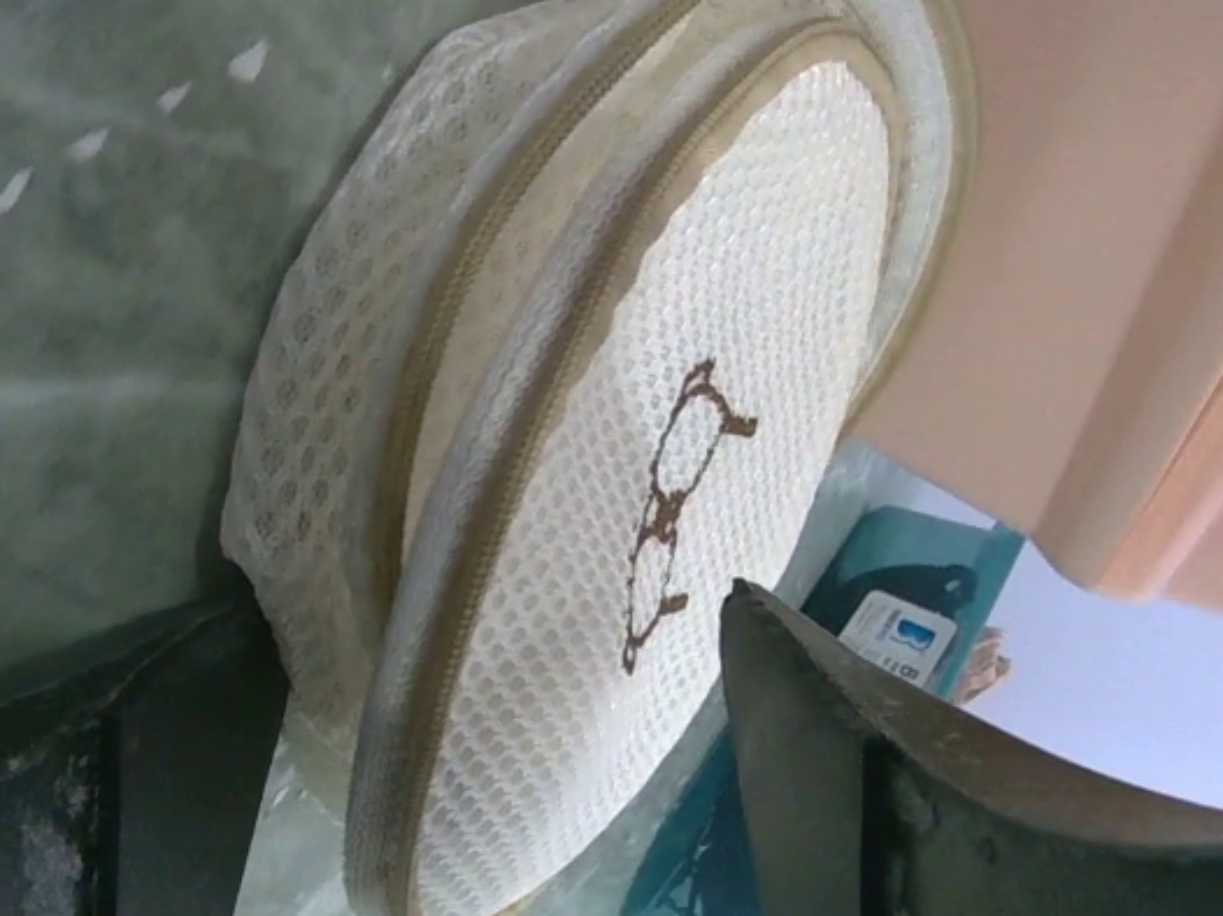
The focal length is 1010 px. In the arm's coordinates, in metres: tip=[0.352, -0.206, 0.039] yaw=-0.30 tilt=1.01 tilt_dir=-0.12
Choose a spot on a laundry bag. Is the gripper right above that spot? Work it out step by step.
Laundry bag: pixel (603, 291)
Going straight down, the gripper lands at: (495, 595)
Offset right in the picture ≈ 0.002 m
Offset up in the picture ≈ 0.056 m
Picture right, in the arm's axes = (cos(yaw), sin(yaw)) = (cos(-0.30), sin(-0.30)) = (0.955, -0.296)
Picture up, in the arm's axes = (-sin(yaw), cos(yaw)) = (0.296, 0.955)
Move = offset right · picture right + offset up · picture up = 0.002 · (0.955, -0.296) + 0.056 · (0.296, 0.955) = (0.018, 0.053) m
Goal = tip + move = (0.352, -0.206) + (0.018, 0.053) = (0.370, -0.153) m
Distance to move = √(0.018² + 0.053²) = 0.056 m
Lined up (within 0.02 m)? 0.056 ≥ 0.02, so no
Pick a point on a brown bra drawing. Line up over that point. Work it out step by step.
Brown bra drawing: pixel (701, 396)
Going straight down, the gripper lands at: (495, 595)
Offset right in the picture ≈ 0.048 m
Offset up in the picture ≈ 0.010 m
Picture right, in the arm's axes = (cos(yaw), sin(yaw)) = (cos(-0.30), sin(-0.30)) = (0.955, -0.296)
Picture up, in the arm's axes = (-sin(yaw), cos(yaw)) = (0.296, 0.955)
Move = offset right · picture right + offset up · picture up = 0.048 · (0.955, -0.296) + 0.010 · (0.296, 0.955) = (0.049, -0.005) m
Goal = tip + move = (0.352, -0.206) + (0.049, -0.005) = (0.401, -0.211) m
Distance to move = √(0.049² + (-0.005)²) = 0.049 m
Lined up before the move (within 0.02 m)? 0.049 ≥ 0.02, so no
